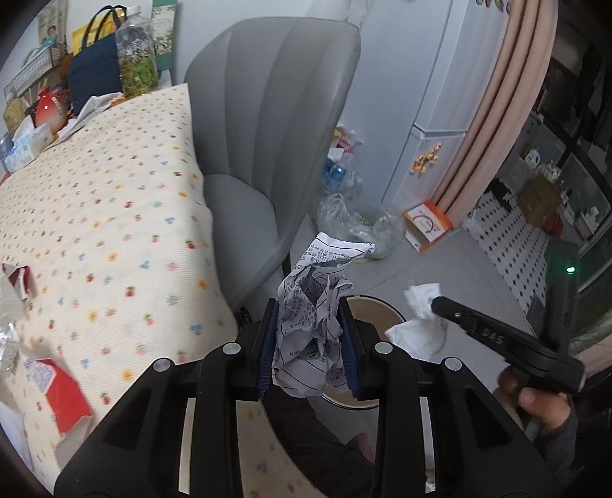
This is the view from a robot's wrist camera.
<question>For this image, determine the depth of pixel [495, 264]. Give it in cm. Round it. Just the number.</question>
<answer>116</answer>
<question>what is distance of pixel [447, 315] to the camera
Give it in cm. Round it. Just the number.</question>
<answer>19</answer>
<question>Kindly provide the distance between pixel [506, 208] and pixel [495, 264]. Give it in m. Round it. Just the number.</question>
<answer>0.89</answer>
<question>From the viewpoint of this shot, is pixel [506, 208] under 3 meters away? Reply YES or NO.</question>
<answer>YES</answer>
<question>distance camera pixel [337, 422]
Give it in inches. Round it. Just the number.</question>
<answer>26</answer>
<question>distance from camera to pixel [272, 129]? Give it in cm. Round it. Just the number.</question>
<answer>48</answer>
